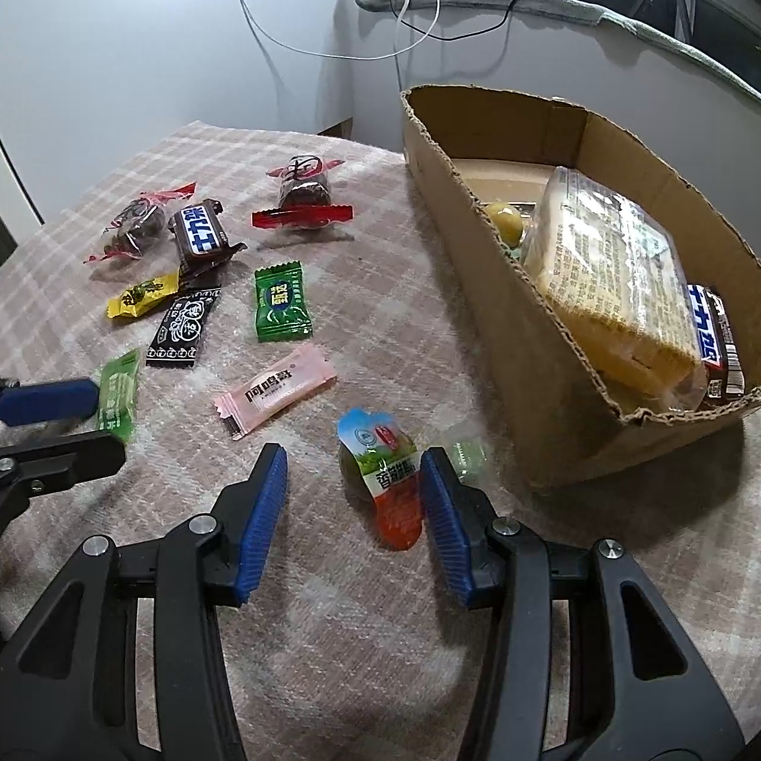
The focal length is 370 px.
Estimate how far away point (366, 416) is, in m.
0.121
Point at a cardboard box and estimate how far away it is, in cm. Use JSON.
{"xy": [474, 144], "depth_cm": 23.6}
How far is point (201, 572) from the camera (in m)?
0.062
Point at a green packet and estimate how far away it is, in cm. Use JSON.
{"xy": [282, 317], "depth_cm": 16.1}
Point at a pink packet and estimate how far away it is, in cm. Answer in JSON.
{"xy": [302, 370], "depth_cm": 14.7}
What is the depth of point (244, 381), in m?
0.150
